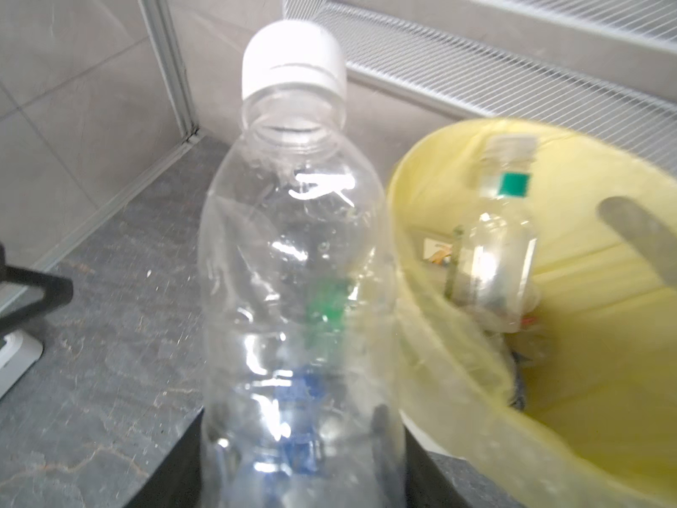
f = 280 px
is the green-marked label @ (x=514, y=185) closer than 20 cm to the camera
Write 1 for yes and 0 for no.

0

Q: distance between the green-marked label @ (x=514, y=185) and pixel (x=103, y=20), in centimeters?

64.9 cm

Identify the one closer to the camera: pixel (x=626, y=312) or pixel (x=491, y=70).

pixel (x=626, y=312)

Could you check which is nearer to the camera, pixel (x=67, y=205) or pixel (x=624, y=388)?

pixel (x=624, y=388)

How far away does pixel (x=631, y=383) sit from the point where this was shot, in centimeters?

28.2 cm

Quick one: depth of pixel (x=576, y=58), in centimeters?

34.7 cm

